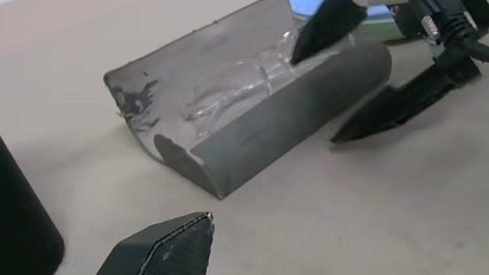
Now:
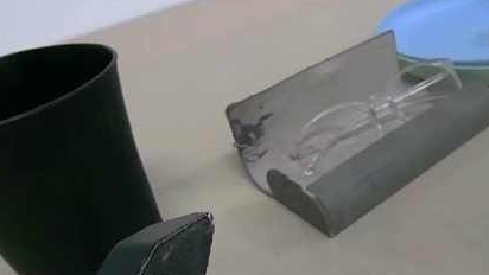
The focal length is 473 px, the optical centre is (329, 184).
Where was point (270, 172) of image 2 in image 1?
[156, 137]
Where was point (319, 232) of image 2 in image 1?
[210, 195]
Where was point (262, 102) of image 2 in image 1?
[145, 68]
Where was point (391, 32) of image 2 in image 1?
out of view
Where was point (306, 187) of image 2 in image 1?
[190, 151]
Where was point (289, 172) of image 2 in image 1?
[175, 135]
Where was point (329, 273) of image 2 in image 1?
[216, 234]
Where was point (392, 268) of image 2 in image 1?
[278, 224]
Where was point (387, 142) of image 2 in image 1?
[275, 101]
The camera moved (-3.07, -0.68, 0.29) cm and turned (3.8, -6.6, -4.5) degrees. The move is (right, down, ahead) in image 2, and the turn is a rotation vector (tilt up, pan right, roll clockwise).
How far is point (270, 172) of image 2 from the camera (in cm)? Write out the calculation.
Match in image 1: (156, 137)
Lens distortion: small
Corrected for the turn = (156, 137) rotated by (-3.8, 6.6, 4.5) degrees = (219, 159)
Disparity in x = 219 - 270 = -51 px
Pixels from centre = 219 - 329 = -110 px
Depth = (focal length × move right - pixels from centre × move ahead) / disparity = (473 × (-3.07) - (-110) × 0.29) / (-51) = (-1452.11 - (-31.9)) / (-51) = -1420.21 / (-51) = 27.8 cm
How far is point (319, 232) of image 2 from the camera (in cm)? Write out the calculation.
Match in image 1: (210, 195)
Lens distortion: small
Corrected for the turn = (210, 195) rotated by (-3.8, 6.6, 4.5) degrees = (265, 219)
Disparity in x = 265 - 319 = -54 px
Pixels from centre = 265 - 329 = -64 px
Depth = (focal length × move right - pixels from centre × move ahead) / disparity = (473 × (-3.07) - (-64) × 0.29) / (-54) = (-1452.11 - (-18.56)) / (-54) = -1433.55 / (-54) = 26.5 cm
